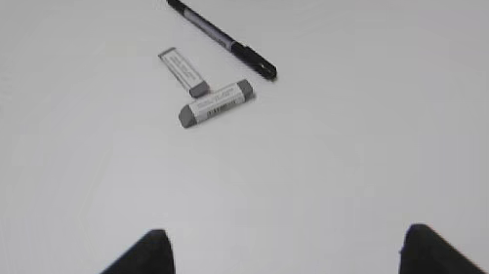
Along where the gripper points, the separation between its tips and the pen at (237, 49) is 0.33 metres.
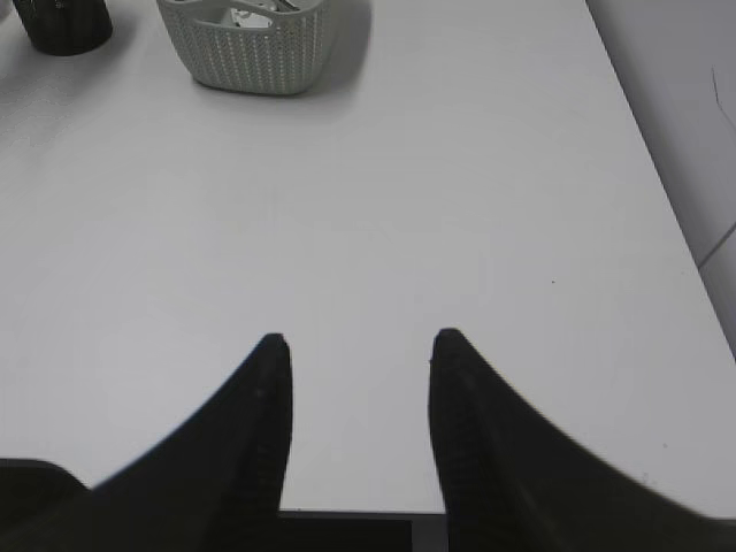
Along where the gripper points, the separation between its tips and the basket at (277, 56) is 0.41 metres.
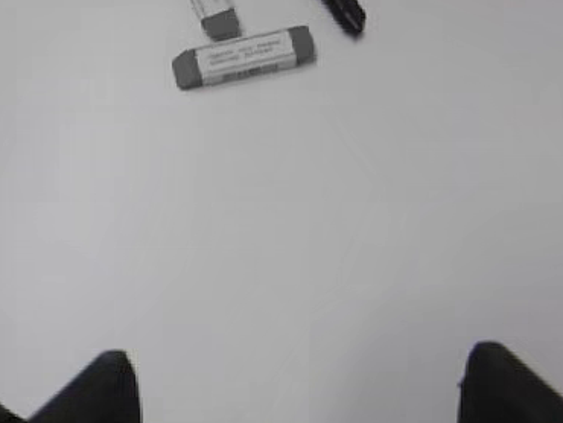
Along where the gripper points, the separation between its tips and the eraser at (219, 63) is 0.24 metres.
